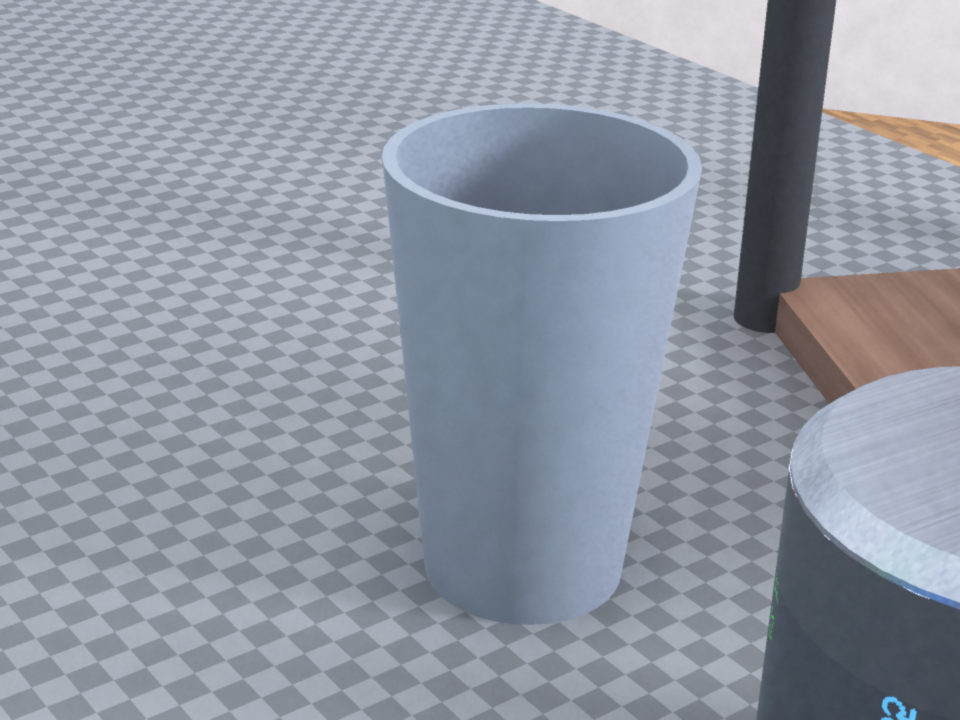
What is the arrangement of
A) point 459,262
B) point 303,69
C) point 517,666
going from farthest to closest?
point 303,69 > point 517,666 > point 459,262

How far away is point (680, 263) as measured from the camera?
0.377m

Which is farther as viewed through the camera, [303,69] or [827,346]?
[303,69]

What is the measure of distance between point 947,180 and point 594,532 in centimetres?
33.2

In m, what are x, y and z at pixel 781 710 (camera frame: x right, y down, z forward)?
(0.045, 0.052, 0.255)

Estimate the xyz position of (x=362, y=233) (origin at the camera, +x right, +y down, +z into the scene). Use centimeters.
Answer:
(-4.2, -4.5, 60.8)

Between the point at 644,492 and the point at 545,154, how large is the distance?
0.103 meters

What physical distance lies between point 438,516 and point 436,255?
0.072m

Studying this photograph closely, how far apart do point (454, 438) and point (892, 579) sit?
17.1cm

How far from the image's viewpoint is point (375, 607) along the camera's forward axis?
412mm

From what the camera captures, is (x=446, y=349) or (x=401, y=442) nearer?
(x=446, y=349)

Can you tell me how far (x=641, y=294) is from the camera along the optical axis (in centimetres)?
36.6

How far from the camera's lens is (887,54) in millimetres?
3029

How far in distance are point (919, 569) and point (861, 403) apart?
4.0cm

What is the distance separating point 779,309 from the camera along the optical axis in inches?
21.36

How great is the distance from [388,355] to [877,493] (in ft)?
0.998

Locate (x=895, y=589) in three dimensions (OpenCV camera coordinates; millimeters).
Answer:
(55, 30, 225)

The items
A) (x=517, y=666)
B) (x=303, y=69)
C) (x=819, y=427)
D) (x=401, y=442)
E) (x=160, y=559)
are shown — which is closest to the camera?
(x=819, y=427)

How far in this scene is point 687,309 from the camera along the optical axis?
561 millimetres

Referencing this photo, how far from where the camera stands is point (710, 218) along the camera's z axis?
2.063 feet

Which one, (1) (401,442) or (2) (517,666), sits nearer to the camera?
(2) (517,666)

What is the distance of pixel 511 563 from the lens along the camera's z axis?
0.398m

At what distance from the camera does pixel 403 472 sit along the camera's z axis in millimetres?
467
